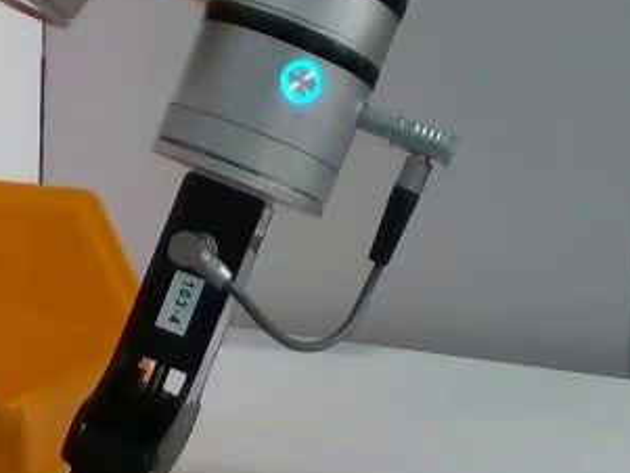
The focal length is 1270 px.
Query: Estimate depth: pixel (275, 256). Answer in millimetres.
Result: 843 millimetres
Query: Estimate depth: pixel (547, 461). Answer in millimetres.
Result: 596 millimetres
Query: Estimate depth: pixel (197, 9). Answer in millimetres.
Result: 832 millimetres
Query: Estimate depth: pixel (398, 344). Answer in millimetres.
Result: 834 millimetres
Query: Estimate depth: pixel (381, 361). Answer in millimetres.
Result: 769 millimetres
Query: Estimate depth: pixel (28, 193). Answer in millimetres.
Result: 545 millimetres
